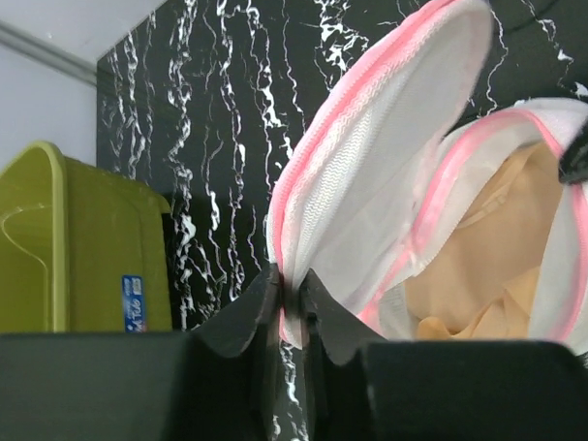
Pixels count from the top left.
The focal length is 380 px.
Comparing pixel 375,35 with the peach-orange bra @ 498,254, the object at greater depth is pixel 375,35.
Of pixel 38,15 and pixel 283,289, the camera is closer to pixel 283,289.
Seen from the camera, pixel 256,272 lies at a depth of 17 inches.
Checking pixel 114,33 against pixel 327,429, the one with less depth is pixel 327,429.
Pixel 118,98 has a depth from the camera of 27 inches.
